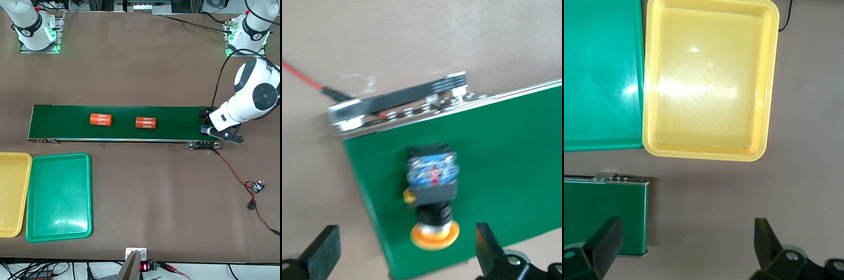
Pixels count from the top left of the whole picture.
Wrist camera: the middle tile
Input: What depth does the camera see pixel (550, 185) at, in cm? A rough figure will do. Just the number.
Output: 22
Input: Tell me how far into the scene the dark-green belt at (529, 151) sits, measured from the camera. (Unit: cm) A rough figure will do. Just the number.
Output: 21
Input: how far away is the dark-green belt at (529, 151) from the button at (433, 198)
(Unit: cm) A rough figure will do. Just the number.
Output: 10
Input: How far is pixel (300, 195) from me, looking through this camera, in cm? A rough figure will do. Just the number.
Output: 25
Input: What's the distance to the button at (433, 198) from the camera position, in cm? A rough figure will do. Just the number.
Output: 18
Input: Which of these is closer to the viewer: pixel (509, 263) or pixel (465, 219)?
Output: pixel (509, 263)
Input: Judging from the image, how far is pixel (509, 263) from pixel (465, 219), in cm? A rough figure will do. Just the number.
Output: 11
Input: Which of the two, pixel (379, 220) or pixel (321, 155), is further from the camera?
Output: pixel (321, 155)
